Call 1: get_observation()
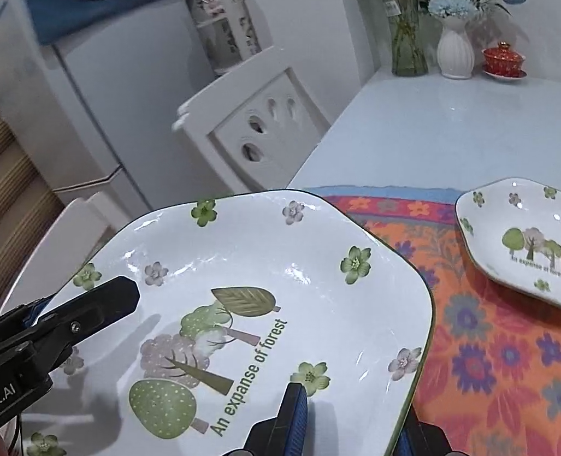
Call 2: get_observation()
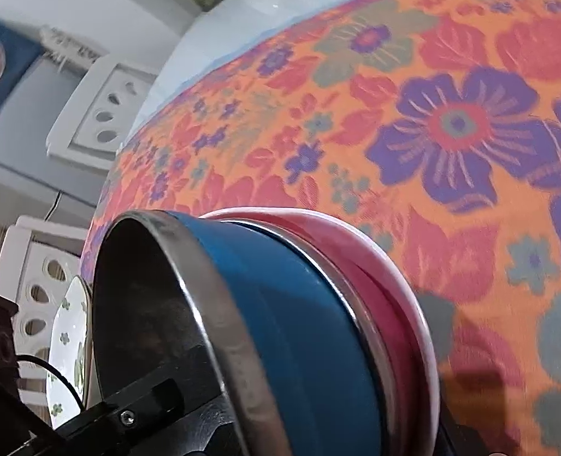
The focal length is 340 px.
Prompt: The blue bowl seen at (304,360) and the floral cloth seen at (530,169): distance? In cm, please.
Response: roughly 15.2 cm

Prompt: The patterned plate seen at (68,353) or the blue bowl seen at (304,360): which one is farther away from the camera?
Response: the patterned plate

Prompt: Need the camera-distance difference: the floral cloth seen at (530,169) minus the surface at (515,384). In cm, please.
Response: roughly 3.4 cm

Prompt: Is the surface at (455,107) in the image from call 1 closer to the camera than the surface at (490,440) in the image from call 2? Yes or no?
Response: no

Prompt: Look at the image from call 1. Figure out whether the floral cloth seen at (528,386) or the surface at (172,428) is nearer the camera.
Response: the surface at (172,428)

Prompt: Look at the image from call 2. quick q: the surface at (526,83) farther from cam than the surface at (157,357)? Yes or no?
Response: yes

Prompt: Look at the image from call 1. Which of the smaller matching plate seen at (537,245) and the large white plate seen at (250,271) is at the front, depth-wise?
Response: the large white plate

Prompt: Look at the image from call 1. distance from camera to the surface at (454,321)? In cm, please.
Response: roughly 25.5 cm

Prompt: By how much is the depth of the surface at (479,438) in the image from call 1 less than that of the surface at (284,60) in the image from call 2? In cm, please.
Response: 15.8 cm

